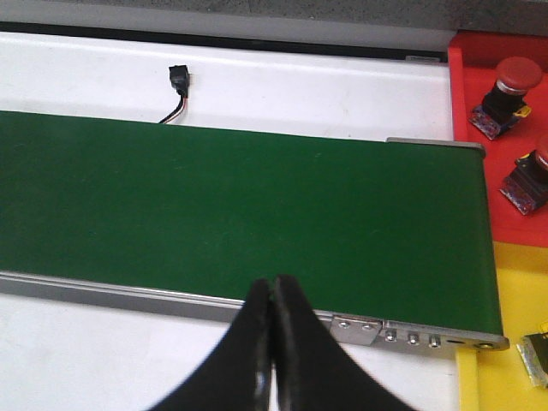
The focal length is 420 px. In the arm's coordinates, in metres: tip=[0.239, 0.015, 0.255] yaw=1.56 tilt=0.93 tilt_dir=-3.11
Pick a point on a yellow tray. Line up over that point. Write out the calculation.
Yellow tray: at (493, 378)
Where the gripper would land: (302, 400)
Error right in the image ≈ 0.144 m
Error up in the image ≈ 0.021 m
Image right, in the arm's axes = (cos(yaw), sin(yaw)) = (cos(1.56), sin(1.56)) = (0.011, 1.000)
Image up, in the arm's axes = (-sin(yaw), cos(yaw)) = (-1.000, 0.011)
Move = error right × image right + error up × image up = 0.144 × (0.011, 1.000) + 0.021 × (-1.000, 0.011) = (-0.019, 0.144) m
New position = tip + move = (0.239, 0.015) + (-0.019, 0.144) = (0.220, 0.159) m
Length of the move = √((-0.019)² + 0.144²) = 0.145 m
Lined up already (within 0.02 m)? 0.145 ≥ 0.02, so no
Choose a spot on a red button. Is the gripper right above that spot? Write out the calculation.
Red button: at (520, 73)
Where the gripper would land: (302, 400)
Error right in the image ≈ 0.207 m
Error up in the image ≈ 0.258 m
Image right, in the arm's axes = (cos(yaw), sin(yaw)) = (cos(1.56), sin(1.56)) = (0.011, 1.000)
Image up, in the arm's axes = (-sin(yaw), cos(yaw)) = (-1.000, 0.011)
Move = error right × image right + error up × image up = 0.207 × (0.011, 1.000) + 0.258 × (-1.000, 0.011) = (-0.256, 0.210) m
New position = tip + move = (0.239, 0.015) + (-0.256, 0.210) = (-0.017, 0.225) m
Length of the move = √((-0.256)² + 0.210²) = 0.331 m
Lined up (within 0.02 m)? 0.331 ≥ 0.02, so no
